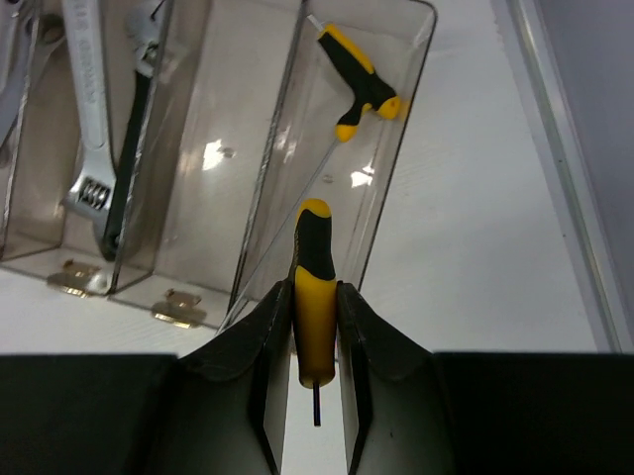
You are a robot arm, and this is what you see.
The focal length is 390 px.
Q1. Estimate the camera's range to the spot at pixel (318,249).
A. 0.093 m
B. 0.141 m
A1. B

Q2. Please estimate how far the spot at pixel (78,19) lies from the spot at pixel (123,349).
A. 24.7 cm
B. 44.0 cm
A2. A

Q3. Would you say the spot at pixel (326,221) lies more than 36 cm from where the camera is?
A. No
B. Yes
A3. A

